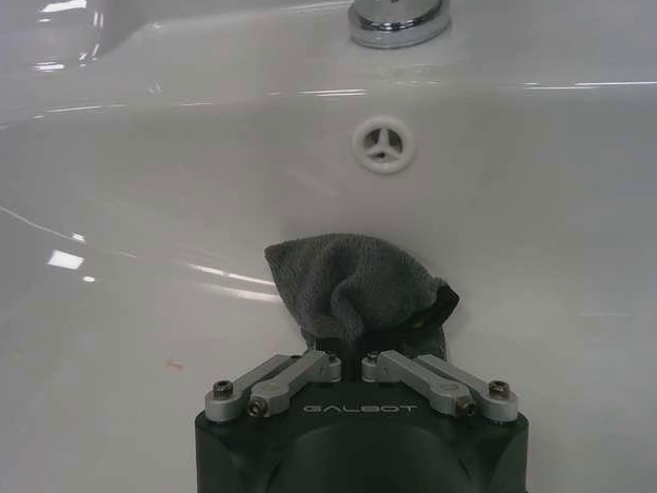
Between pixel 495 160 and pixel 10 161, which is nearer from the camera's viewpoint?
pixel 495 160

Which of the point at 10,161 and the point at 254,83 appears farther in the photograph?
the point at 10,161

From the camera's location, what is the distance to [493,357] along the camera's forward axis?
214 mm

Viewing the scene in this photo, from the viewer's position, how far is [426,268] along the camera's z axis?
0.226m

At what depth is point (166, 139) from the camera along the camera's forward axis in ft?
0.709

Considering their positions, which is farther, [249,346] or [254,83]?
[249,346]

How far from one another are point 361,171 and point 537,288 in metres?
0.108

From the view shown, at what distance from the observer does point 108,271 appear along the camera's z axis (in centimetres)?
26.6

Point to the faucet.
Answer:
(398,18)

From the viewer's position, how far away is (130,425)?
0.230 meters

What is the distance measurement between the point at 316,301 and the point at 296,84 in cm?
10.2

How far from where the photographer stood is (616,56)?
170 mm

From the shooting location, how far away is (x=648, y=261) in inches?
7.57

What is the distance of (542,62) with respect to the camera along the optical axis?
17.5 centimetres

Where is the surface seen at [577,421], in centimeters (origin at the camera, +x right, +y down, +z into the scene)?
(11.6, 8.2, 19.2)

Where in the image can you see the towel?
(346, 286)

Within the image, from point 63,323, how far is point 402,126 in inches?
9.75

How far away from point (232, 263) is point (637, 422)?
0.723 ft

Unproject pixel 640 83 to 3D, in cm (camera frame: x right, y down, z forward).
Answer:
(12.0, -6.3, 15.9)
